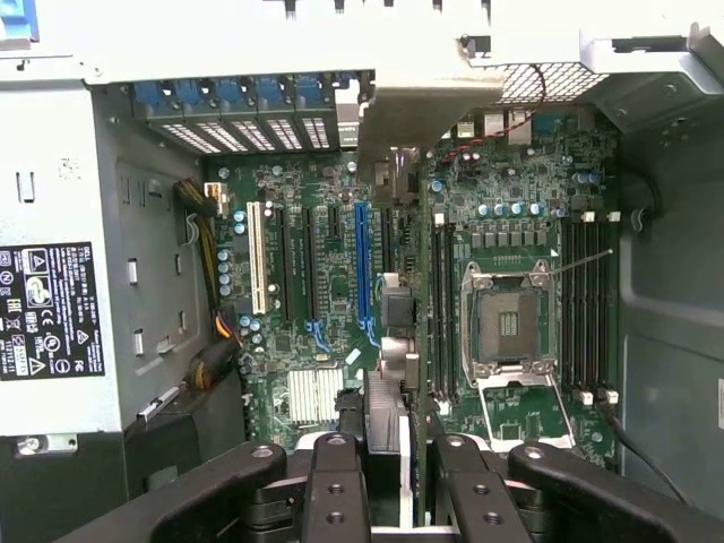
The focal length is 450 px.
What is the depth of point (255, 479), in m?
0.09
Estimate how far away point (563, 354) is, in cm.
36.2
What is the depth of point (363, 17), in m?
0.36
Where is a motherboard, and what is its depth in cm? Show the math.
Location: (506, 212)
Edge pixels: (220, 289), (615, 289)
Size in the image = 615 − 220 = 395 px
Physical size ≈ 31.8 cm
Depth = focal length × physical size / size in the image = 450 × 31.8 / 395 = 36.2 cm
